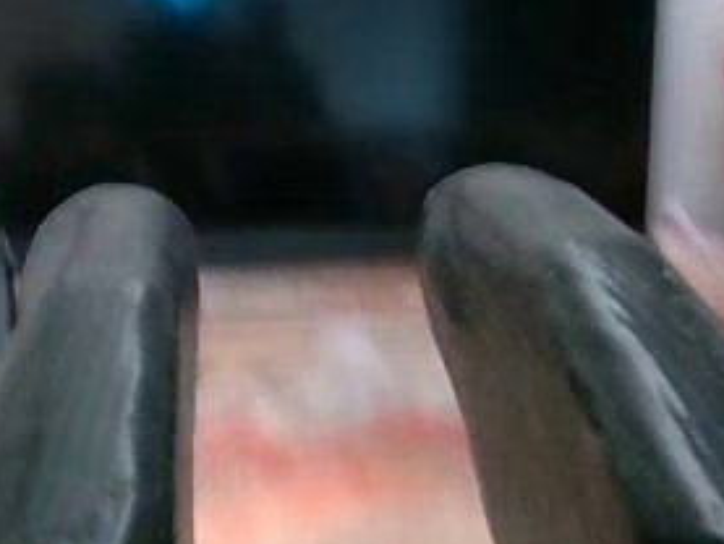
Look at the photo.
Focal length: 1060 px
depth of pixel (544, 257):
7.9 centimetres
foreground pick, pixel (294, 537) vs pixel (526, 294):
Pixel (526, 294)
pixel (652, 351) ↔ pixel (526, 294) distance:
1.1 centimetres
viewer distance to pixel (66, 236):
8.7 centimetres
